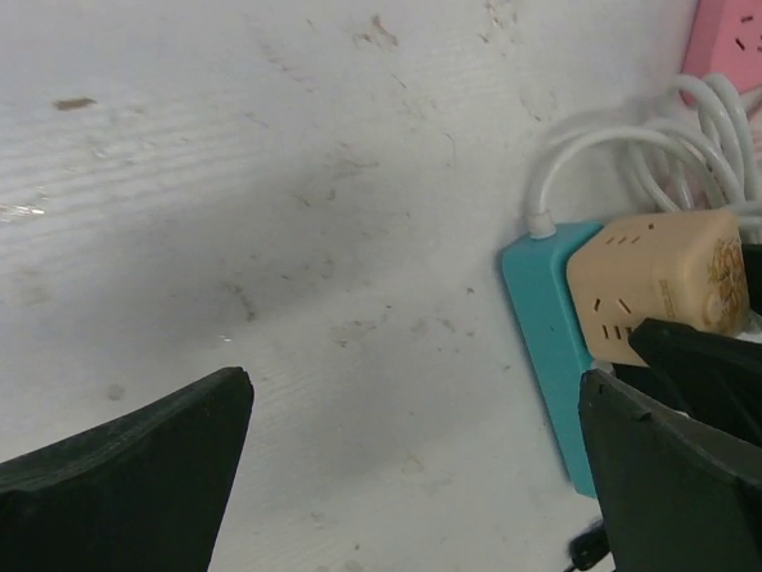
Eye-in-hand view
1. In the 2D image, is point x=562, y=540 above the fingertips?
no
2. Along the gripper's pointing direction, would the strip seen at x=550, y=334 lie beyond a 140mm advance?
no
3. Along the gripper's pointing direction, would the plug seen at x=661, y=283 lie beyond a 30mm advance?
yes
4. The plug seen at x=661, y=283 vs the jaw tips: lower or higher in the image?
higher
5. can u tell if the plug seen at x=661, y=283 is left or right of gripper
right
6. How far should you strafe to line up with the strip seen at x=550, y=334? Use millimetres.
right: 64mm
